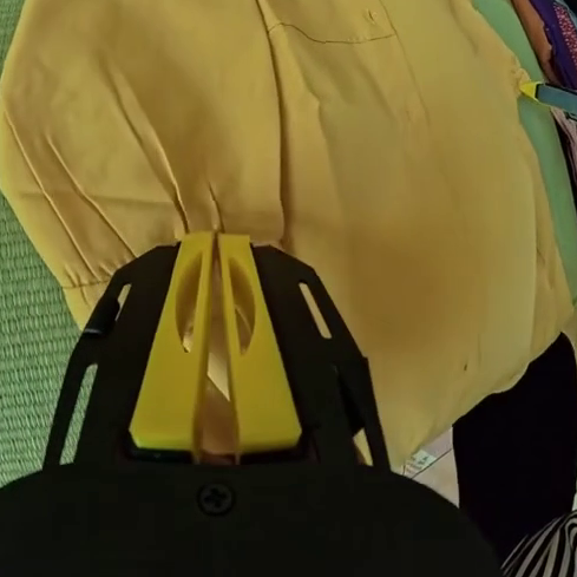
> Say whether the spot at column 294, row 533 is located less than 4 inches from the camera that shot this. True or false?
True
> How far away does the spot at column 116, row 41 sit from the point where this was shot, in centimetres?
About 15.6 centimetres
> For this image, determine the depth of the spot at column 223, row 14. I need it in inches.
About 7.6 inches
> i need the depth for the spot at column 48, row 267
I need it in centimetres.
About 15.4 centimetres
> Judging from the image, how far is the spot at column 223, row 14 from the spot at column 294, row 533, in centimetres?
About 28.7 centimetres
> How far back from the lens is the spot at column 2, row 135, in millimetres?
About 127 millimetres
